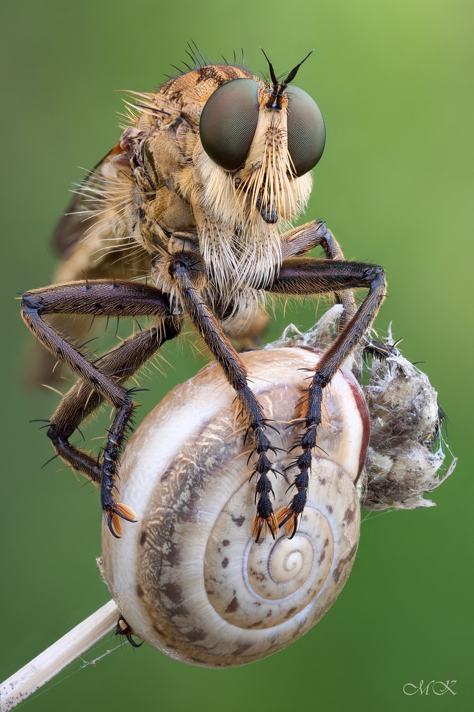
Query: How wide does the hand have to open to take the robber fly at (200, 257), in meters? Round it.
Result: I'd estimate 0.01 m.
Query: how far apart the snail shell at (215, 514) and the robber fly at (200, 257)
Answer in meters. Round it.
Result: The distance is about 0.01 m.
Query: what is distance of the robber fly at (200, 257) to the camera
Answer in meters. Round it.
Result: Somewhere near 0.03 m.
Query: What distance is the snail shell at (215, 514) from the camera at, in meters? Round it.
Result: About 0.02 m from the camera.
